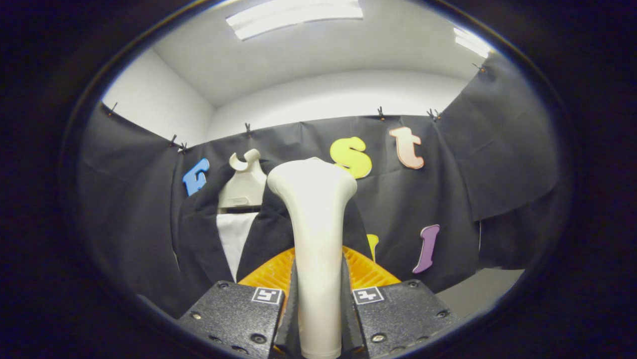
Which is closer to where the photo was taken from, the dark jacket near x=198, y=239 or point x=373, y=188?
The dark jacket near x=198, y=239.
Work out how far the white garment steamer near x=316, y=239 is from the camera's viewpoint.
0.107 m.
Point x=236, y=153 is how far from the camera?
0.861 m.
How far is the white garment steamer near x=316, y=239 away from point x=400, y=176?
0.734 m.
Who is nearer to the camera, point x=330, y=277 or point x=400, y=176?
Point x=330, y=277.
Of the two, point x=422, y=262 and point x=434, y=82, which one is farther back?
Point x=434, y=82.
